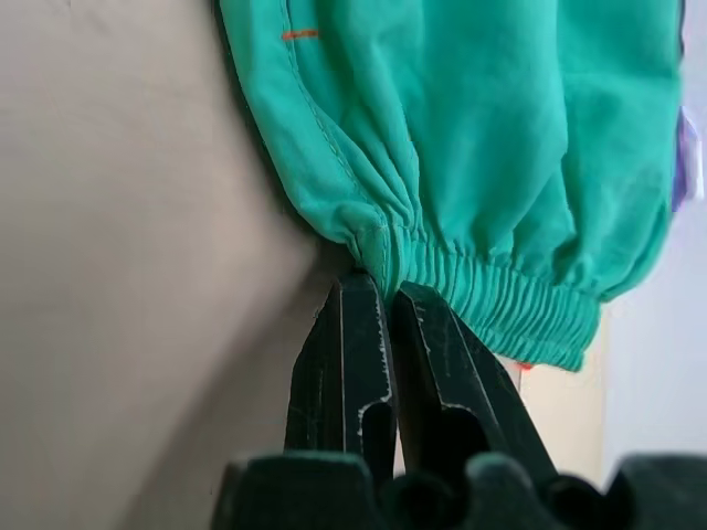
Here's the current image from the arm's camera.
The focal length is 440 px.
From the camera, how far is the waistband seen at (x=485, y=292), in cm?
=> about 10.8 cm
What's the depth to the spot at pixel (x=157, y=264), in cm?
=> about 7.7 cm
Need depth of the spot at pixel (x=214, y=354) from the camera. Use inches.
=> about 3.3 in
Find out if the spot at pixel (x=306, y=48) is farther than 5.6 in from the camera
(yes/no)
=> no
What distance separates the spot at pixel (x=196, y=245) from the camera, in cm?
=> about 8.3 cm
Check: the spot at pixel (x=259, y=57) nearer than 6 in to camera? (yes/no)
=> yes
